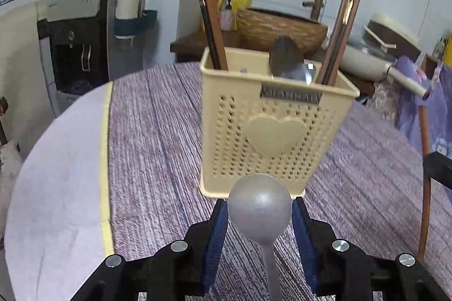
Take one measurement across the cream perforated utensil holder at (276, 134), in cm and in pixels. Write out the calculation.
Actual size: about 12.9 cm
Edge pixels: (202, 122), (340, 123)
Size in pixels = sqrt((340 - 202)^2 + (123 - 122)^2) = 138 px
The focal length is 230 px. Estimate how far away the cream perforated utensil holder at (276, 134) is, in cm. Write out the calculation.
Distance from the camera = focal length * actual size / size in pixels = 230 * 12.9 / 138 = 21.5 cm
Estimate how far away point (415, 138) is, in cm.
70.4
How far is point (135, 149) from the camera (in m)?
0.288
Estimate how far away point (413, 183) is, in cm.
34.8
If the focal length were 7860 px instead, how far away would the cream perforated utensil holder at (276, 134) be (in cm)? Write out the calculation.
Distance from the camera = focal length * actual size / size in pixels = 7860 * 12.9 / 138 = 734.7 cm
